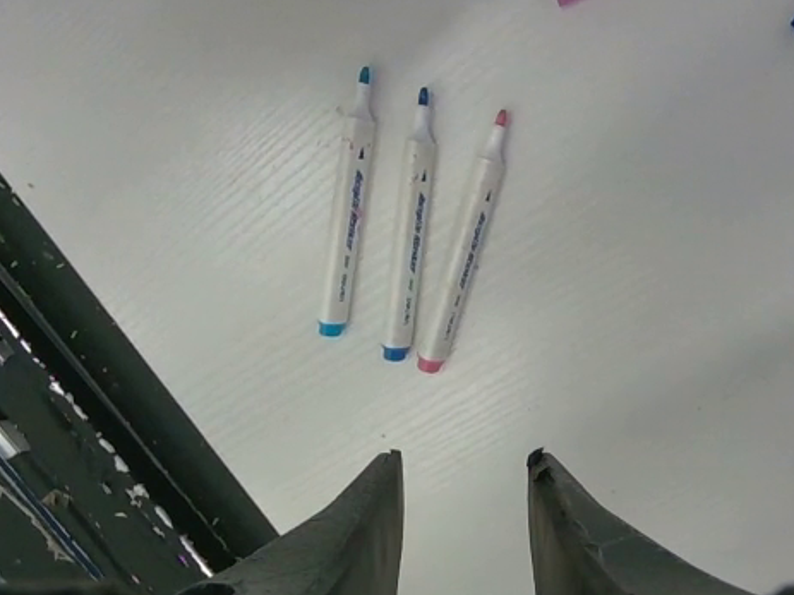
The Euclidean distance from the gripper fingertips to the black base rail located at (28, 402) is 29.4 centimeters.
